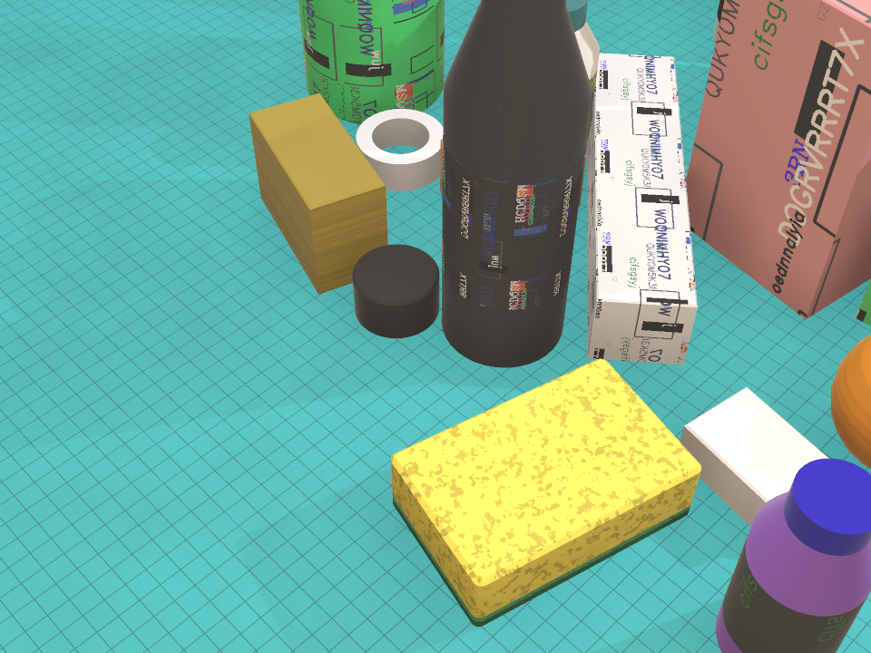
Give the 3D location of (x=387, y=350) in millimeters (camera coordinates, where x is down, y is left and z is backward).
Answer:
(12, 23, -546)

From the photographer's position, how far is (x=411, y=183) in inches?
24.49

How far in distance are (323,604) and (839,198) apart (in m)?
0.286

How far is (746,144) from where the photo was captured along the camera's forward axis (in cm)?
53.9

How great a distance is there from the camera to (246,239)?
59.8cm

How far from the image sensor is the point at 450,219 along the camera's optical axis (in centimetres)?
49.0

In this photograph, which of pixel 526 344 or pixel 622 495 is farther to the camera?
pixel 526 344

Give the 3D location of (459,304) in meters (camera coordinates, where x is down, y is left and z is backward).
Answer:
(-0.010, -0.011, -0.520)

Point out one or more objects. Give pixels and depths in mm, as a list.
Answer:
- box (318, 189): 537 mm
- cylinder (396, 290): 537 mm

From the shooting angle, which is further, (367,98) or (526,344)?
(367,98)

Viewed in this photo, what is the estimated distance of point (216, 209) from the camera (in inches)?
24.18

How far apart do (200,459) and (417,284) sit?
130 millimetres

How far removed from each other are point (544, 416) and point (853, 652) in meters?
0.151

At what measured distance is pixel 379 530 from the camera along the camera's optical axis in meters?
0.477

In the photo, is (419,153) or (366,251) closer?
(366,251)

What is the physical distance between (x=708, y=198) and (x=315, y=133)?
0.202 metres

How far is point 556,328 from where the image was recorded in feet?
1.762

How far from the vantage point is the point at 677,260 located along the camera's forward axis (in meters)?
0.529
